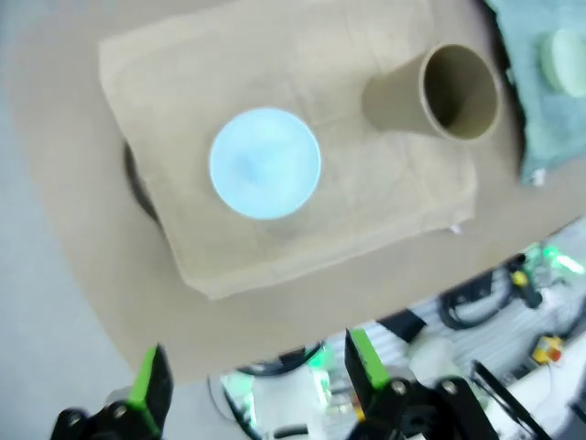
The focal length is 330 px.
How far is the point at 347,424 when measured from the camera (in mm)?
723

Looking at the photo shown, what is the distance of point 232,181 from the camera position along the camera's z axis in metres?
0.34

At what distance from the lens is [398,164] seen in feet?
1.33

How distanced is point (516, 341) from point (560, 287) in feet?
0.65

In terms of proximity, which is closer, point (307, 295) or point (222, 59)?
point (222, 59)

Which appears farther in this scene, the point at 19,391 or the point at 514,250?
the point at 19,391

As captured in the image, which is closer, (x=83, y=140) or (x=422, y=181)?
(x=83, y=140)

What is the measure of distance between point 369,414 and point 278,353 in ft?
1.35

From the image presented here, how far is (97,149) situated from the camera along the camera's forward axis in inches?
14.19

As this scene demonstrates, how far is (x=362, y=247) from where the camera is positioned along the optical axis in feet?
1.43

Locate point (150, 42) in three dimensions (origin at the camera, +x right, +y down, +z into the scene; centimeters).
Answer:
(-16.0, -22.0, 33.2)

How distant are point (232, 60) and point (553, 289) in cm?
90.7

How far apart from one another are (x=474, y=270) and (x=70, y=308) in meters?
1.34

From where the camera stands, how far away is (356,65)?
36.4 cm

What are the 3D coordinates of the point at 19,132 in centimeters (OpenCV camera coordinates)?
(-36.2, -12.9, 33.7)

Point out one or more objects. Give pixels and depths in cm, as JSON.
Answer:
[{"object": "blue bowl", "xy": [265, 163], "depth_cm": 34.9}, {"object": "tan tumbler", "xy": [439, 91], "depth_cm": 30.0}]

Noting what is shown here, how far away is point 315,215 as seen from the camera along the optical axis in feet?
1.32

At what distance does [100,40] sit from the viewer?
0.32 m
